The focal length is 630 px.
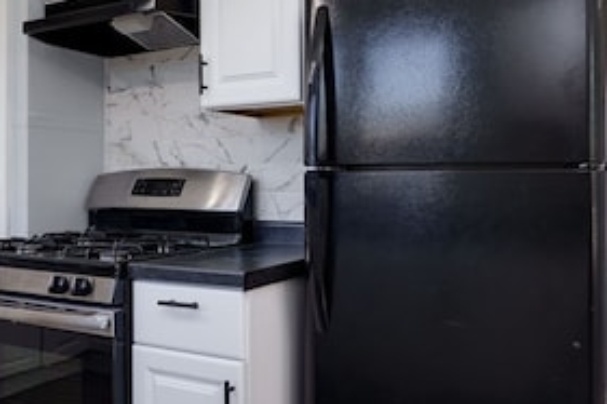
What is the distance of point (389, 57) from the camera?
61.7 inches

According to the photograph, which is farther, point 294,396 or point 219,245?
point 219,245

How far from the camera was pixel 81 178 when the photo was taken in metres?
2.64

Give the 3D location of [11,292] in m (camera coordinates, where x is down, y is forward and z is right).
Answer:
(0.27, 1.94, -0.87)

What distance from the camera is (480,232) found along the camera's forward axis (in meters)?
1.44

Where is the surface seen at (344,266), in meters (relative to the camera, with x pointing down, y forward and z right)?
(0.17, 1.63, 0.11)

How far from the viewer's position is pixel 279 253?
200 centimetres

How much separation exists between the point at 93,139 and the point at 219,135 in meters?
0.63

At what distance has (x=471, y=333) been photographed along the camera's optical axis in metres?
1.46

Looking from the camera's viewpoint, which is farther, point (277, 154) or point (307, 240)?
point (277, 154)

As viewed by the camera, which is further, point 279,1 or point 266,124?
point 266,124

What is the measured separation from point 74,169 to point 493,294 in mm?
1845

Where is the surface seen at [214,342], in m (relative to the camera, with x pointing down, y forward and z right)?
(0.35, 1.62, -0.22)

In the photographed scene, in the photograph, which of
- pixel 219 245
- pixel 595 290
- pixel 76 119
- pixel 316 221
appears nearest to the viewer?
pixel 595 290

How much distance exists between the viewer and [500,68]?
1.41 meters

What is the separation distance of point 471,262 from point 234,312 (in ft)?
1.96

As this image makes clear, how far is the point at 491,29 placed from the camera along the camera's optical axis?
4.67ft

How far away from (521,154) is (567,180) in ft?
0.37

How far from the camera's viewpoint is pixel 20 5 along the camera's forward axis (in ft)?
8.09

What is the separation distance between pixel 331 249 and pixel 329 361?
0.97 feet

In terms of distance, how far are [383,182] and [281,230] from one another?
770 millimetres

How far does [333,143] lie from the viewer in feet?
5.40

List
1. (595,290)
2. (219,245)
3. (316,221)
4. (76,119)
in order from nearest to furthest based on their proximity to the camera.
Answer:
(595,290), (316,221), (219,245), (76,119)
